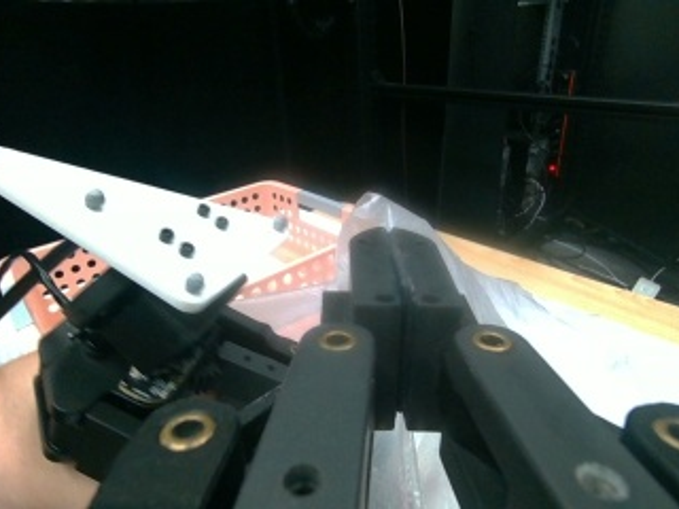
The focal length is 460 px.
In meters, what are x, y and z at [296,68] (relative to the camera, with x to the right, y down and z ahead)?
(-0.131, -0.562, 1.396)

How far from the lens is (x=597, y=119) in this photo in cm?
174.2

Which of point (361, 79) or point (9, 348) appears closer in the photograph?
point (9, 348)

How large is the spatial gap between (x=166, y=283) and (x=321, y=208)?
385 millimetres

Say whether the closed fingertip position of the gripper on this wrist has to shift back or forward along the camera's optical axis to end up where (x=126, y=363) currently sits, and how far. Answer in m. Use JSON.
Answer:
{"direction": "forward", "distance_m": 0.041}

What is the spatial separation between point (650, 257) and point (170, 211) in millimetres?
1902

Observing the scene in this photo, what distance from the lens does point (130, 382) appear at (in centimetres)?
15.0

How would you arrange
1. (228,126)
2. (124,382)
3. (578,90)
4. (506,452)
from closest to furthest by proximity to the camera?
(506,452)
(124,382)
(228,126)
(578,90)

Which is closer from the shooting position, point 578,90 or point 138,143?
point 138,143

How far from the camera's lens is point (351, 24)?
1.363 m

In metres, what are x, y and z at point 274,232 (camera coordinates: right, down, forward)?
(-0.022, -0.008, 0.159)

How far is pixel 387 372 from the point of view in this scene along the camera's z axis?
8.5 cm

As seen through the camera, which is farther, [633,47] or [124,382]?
[633,47]

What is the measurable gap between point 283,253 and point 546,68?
1.678 metres

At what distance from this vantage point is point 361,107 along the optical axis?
1.444 metres

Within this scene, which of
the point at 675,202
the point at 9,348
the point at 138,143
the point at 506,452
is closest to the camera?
the point at 506,452

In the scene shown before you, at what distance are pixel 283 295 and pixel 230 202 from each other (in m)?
0.222

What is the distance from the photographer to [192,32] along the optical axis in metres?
1.136

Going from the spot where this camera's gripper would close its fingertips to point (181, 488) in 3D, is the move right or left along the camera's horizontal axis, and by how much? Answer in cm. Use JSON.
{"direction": "left", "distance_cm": 2.8}

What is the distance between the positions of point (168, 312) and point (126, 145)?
1100mm

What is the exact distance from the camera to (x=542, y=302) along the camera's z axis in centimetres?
44.1

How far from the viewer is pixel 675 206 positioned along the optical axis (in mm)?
1513

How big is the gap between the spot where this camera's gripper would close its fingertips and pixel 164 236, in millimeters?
67

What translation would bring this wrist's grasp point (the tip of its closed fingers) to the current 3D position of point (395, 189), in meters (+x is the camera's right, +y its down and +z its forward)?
(0.184, -0.232, 1.494)

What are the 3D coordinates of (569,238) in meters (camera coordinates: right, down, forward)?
(0.963, -0.067, 1.902)

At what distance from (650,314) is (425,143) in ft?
3.774

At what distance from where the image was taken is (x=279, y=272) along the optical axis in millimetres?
370
